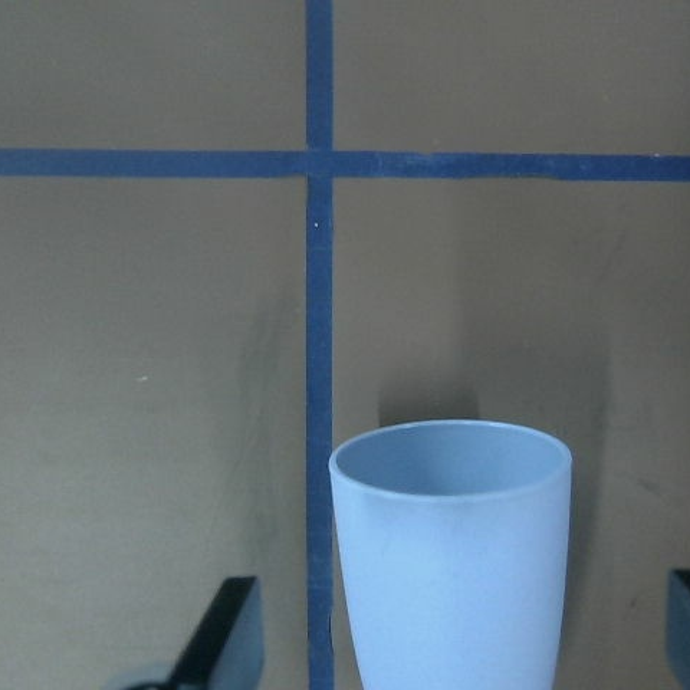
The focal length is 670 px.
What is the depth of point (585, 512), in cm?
26.3
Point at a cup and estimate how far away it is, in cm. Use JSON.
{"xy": [453, 506], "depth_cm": 18.4}
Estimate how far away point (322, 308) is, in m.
0.25
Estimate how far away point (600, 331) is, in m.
0.26
